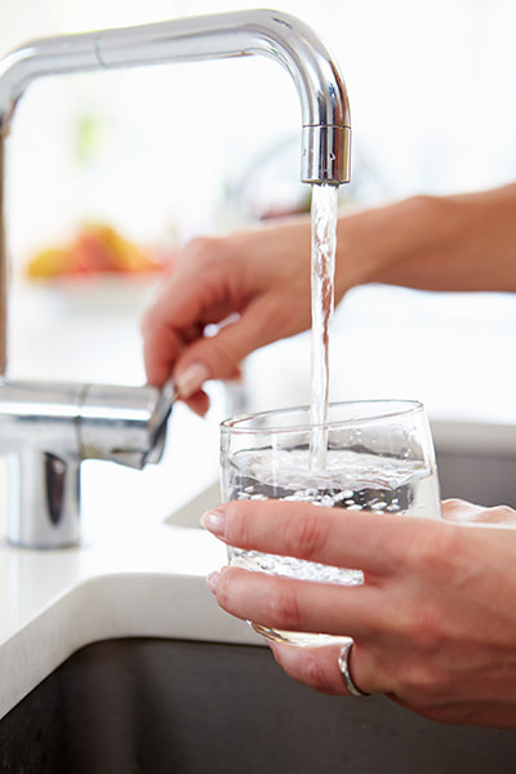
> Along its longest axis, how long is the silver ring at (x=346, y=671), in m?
0.020
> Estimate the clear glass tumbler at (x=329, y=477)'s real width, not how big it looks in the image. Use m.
0.094
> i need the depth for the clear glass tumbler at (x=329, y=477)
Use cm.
57.6
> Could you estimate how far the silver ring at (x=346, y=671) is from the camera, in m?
0.571
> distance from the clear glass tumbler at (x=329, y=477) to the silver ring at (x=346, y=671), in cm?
7.7
